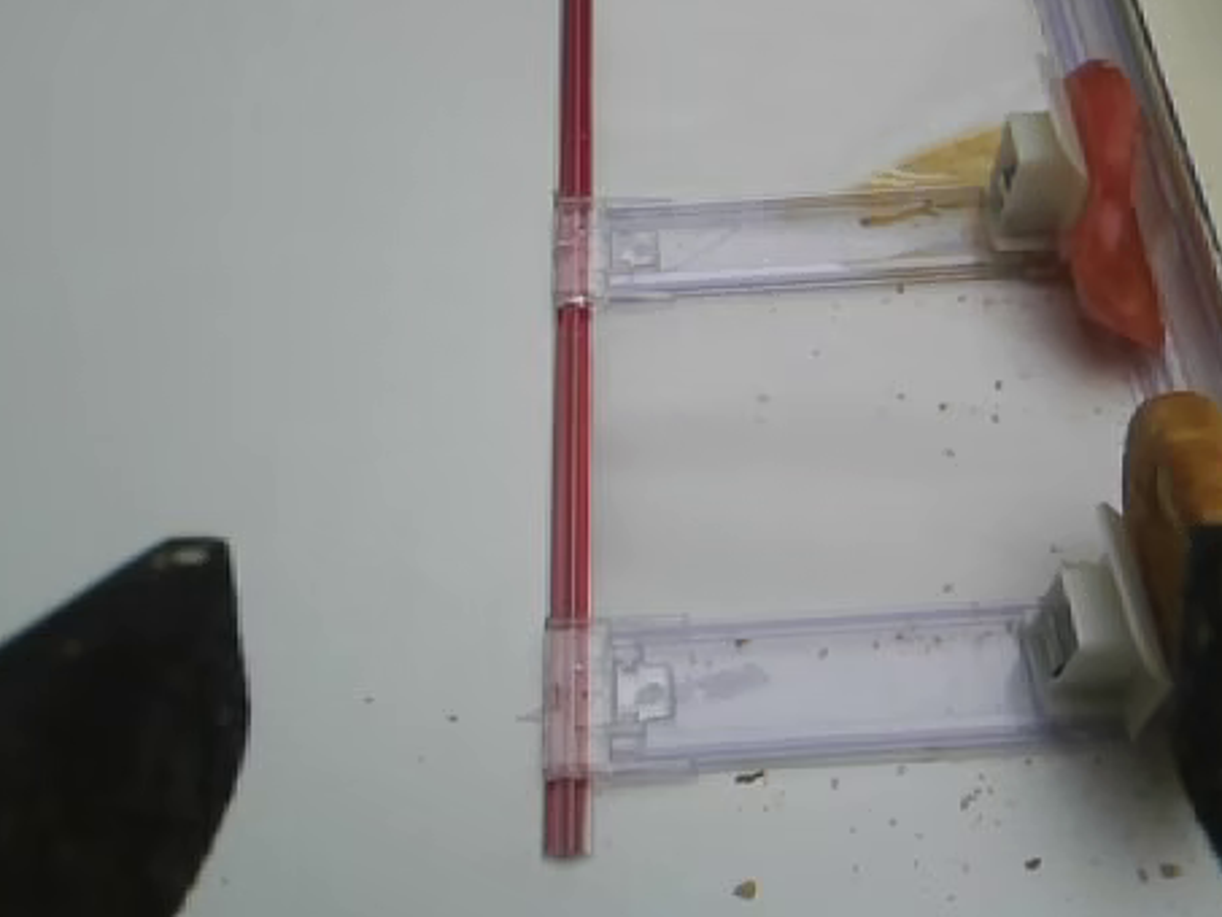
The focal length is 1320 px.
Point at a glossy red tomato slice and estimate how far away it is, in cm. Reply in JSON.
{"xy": [1110, 260], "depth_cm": 35.0}
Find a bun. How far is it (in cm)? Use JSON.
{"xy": [1180, 440], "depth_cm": 27.0}
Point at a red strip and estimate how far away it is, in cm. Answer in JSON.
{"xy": [570, 521], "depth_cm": 36.0}
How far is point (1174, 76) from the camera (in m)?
0.439
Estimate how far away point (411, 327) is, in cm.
39.8
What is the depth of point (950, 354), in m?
0.385
